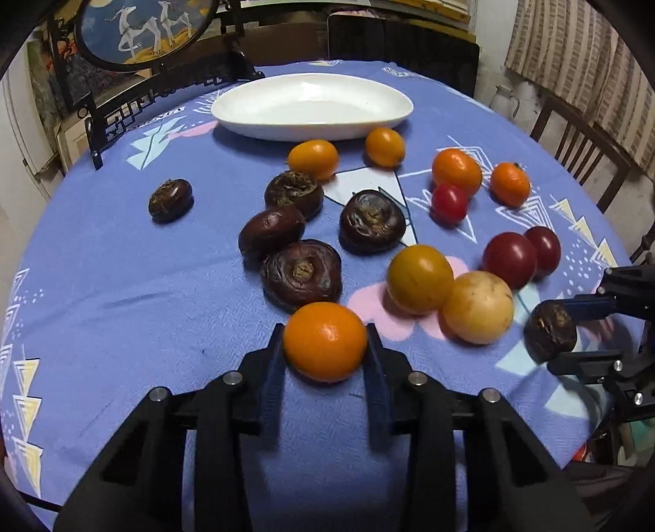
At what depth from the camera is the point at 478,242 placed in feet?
0.55

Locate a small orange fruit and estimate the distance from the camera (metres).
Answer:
[325,341], 0.097 metres

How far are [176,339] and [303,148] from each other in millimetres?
162

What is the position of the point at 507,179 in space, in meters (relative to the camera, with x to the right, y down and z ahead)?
(0.169, -0.083, 0.176)

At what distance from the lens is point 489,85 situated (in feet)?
3.09

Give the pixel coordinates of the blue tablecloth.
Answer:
(122,286)

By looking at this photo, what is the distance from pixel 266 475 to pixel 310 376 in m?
0.06

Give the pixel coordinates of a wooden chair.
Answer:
(581, 147)

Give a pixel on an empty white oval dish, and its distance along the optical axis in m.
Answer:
(310,107), 0.296 m

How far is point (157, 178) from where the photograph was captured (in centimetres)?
21.7

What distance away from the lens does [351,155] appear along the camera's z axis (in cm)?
22.7

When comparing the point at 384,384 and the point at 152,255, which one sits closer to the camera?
the point at 384,384

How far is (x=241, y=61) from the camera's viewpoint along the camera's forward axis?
1.291 feet

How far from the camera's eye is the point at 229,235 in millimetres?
168

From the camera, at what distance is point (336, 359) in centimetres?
9.6

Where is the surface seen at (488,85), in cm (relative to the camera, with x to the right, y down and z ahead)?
(98.3, -109.7, 95.5)

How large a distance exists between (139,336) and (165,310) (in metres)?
0.03

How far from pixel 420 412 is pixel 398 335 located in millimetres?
65

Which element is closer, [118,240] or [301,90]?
[118,240]

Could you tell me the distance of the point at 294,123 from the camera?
7.43 inches

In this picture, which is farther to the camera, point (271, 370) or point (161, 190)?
point (161, 190)
